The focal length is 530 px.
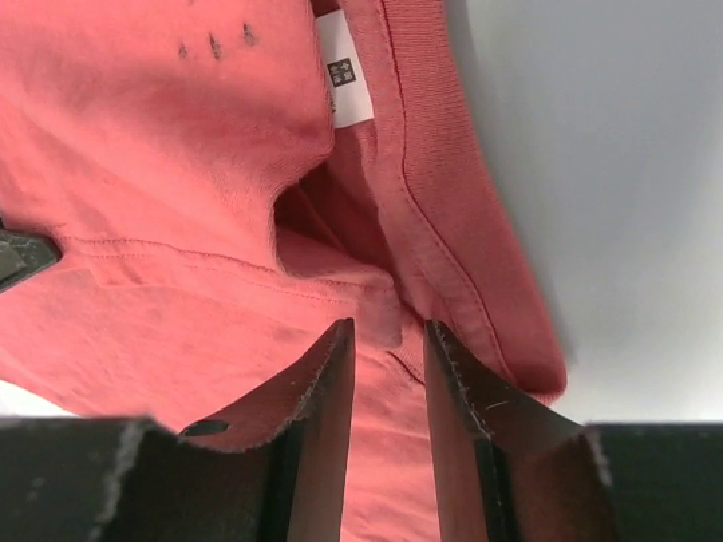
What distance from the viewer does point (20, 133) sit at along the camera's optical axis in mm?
199

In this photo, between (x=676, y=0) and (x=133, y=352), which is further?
(x=133, y=352)

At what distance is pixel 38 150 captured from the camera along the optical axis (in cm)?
20.0

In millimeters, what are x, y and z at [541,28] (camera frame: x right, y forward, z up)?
(37, 103, 50)

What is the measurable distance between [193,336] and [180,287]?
0.032 metres

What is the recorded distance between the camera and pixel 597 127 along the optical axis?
107 mm

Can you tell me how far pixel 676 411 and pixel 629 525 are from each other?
0.133 meters

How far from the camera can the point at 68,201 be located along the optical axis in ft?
0.698

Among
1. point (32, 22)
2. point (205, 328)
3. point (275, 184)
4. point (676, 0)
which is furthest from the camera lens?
point (205, 328)

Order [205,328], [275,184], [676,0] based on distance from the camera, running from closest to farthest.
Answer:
[676,0] < [275,184] < [205,328]

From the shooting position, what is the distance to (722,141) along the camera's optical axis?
0.098 meters

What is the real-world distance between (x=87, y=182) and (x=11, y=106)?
1.44 inches

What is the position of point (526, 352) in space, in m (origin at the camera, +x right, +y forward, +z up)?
(0.047, 0.141, -0.023)

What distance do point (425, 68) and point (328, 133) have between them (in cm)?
3.0

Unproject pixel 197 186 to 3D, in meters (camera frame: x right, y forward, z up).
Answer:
(-0.042, 0.131, 0.022)

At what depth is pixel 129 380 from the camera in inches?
11.34

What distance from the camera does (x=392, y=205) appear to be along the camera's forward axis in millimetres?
129

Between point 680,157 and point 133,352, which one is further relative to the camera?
point 133,352

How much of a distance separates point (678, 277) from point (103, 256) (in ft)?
0.700

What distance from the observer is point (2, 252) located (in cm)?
23.4

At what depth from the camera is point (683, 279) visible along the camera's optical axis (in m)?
0.115

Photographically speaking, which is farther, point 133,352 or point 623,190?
point 133,352

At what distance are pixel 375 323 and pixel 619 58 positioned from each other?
3.72 inches
